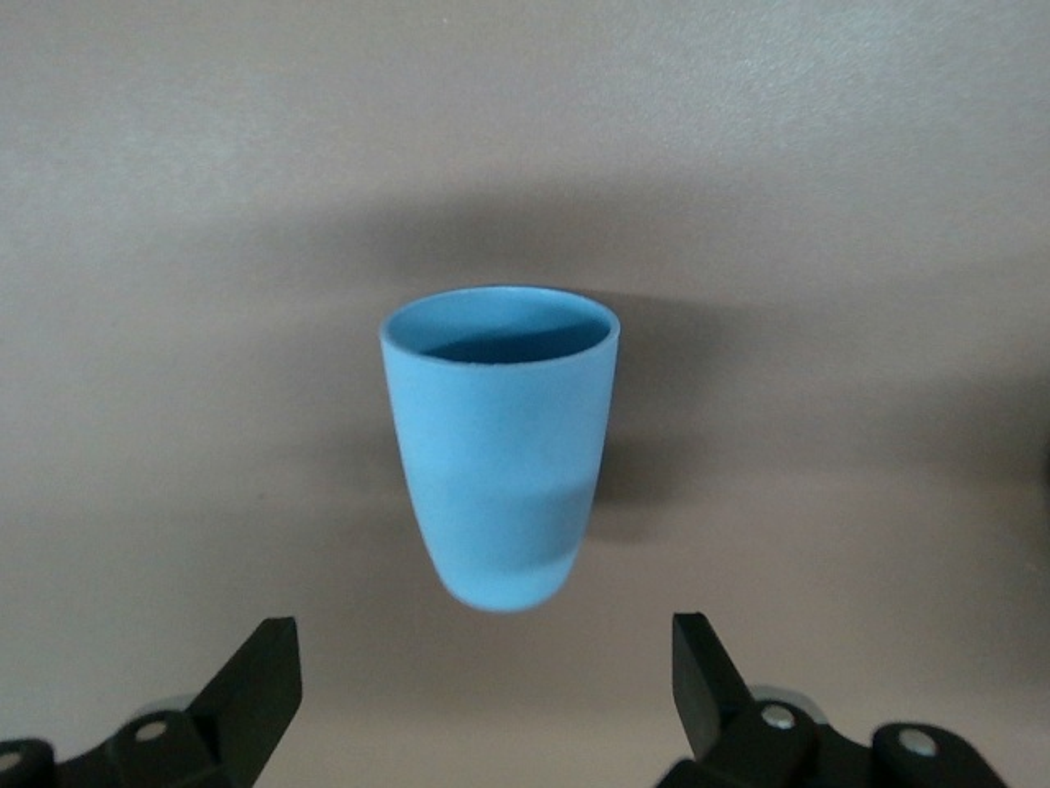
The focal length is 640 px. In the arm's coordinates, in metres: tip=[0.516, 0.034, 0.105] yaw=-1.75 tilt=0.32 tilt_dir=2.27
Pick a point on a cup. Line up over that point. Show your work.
Cup: at (501, 370)
Spot straight below the gripper: (524, 527)
Gap right in the image ≈ -0.005 m
Gap up in the image ≈ 0.056 m
Image right, in the arm's axes = (cos(yaw), sin(yaw)) = (cos(-1.75), sin(-1.75)) = (-0.178, -0.984)
Image up, in the arm's axes = (-sin(yaw), cos(yaw)) = (0.984, -0.178)
Move = gap right × image right + gap up × image up = -0.005 × (-0.178, -0.984) + 0.056 × (0.984, -0.178) = (0.056, -0.005) m
Target = tip + move = (0.516, 0.034) + (0.056, -0.005) = (0.572, 0.029) m
Length of the move = √(0.056² + (-0.005)²) = 0.056 m
Already lined up (within 0.02 m)? 0.056 ≥ 0.02, so no
